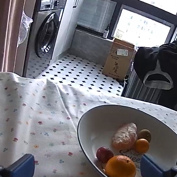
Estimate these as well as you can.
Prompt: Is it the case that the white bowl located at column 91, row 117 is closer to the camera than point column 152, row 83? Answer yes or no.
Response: yes

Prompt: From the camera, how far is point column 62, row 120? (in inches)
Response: 14.3 inches

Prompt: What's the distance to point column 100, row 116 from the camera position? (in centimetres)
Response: 36.1 centimetres

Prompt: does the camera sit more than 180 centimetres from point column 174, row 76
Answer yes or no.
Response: no

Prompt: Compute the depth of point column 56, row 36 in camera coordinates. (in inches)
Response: 82.7 inches

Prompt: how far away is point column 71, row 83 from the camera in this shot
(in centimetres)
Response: 212.3 centimetres

